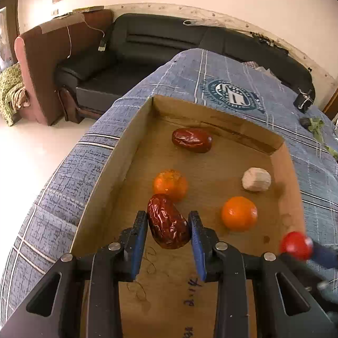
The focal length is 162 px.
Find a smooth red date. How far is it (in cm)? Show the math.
Location: (192, 140)
Edge pixels: (172, 140), (212, 140)
Span in pixels = 212 - 172 = 40 px
Actual span ~ 4.6 cm
Depth = focal length * actual span / span in pixels = 162 * 4.6 / 40 = 18.6 cm
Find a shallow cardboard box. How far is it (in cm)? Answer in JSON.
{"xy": [285, 180], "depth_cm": 17.3}
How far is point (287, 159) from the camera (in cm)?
17.7
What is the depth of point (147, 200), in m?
0.15
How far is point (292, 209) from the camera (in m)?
0.15
